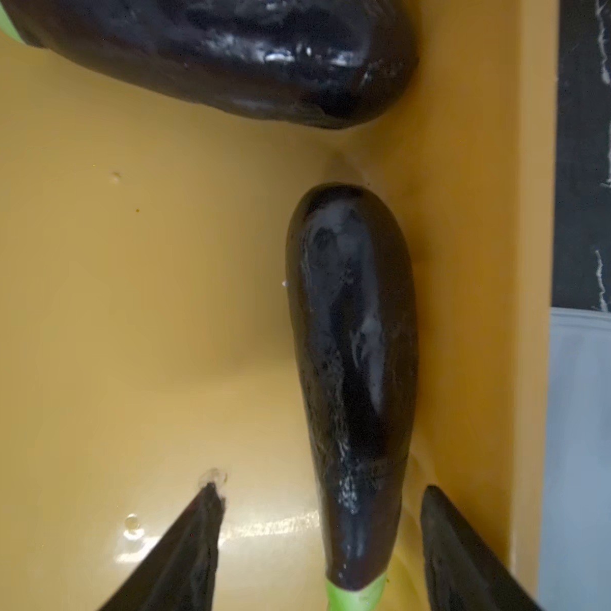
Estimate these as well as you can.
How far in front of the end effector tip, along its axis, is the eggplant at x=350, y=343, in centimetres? Approximately 1.6 centimetres.
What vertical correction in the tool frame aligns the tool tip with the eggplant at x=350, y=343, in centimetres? 3.9 centimetres up.
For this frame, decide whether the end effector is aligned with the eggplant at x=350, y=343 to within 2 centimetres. No.
